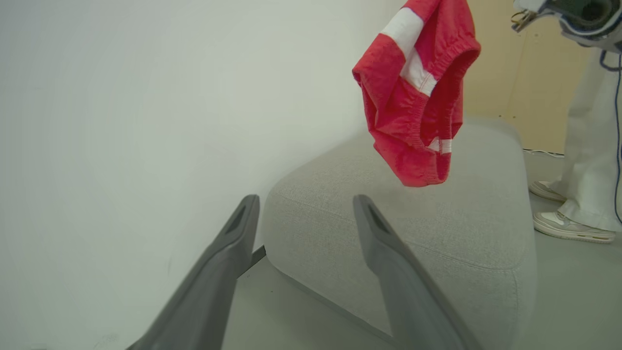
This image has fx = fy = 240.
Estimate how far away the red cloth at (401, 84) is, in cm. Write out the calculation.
Actual size ≈ 14.1 cm
Opposite edges: (353, 72), (461, 99)
Size in pixels = √((461 − 353)² + (99 − 72)²) = 111 px
Depth = focal length × actual size ÷ size in pixels = 240 × 14.1 ÷ 111 = 30.5 cm
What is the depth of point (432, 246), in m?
0.374
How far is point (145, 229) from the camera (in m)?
0.494
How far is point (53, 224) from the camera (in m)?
0.373
